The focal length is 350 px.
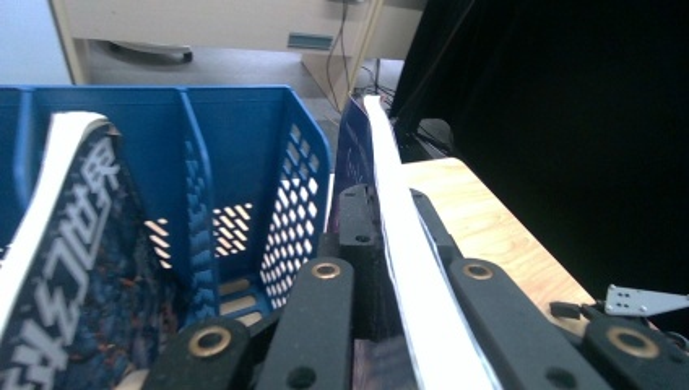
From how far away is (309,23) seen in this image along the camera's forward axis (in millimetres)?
1508

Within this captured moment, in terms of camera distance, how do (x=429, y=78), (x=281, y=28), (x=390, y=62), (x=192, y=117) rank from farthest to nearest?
(x=390, y=62)
(x=429, y=78)
(x=281, y=28)
(x=192, y=117)

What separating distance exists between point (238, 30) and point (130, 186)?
132.8cm

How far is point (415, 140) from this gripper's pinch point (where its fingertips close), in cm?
182.8

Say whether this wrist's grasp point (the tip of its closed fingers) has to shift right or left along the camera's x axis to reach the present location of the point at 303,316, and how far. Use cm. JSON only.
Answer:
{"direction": "left", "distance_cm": 1.8}

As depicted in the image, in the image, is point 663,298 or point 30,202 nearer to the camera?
point 30,202

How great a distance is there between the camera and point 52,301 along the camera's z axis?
16.4cm

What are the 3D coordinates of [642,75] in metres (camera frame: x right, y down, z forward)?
(0.928, -0.370, 1.084)

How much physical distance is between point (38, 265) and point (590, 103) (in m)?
1.509

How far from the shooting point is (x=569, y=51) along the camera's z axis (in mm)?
1282

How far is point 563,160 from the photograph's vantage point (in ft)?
4.361

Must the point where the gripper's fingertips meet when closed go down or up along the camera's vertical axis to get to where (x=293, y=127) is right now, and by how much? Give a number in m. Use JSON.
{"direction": "up", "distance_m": 0.062}

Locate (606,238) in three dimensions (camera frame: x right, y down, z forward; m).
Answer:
(0.909, 0.151, 1.206)

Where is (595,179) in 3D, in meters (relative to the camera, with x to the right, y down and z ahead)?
(0.882, -0.052, 1.224)

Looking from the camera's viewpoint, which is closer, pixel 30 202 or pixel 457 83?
pixel 30 202

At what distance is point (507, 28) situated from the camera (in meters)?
1.501

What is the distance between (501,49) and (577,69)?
372mm

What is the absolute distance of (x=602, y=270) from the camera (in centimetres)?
123.0

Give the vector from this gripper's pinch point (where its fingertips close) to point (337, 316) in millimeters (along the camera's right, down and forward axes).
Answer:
(-12, 14, -53)

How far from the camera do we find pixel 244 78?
1923 millimetres

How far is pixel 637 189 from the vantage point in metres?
1.114

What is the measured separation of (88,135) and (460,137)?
1791 mm

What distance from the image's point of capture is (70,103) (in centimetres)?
21.7

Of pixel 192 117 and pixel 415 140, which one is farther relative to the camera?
pixel 415 140

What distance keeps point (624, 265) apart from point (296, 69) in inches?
73.92

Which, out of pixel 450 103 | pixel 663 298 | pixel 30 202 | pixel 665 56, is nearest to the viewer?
pixel 30 202

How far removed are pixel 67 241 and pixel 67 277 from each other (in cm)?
1.8
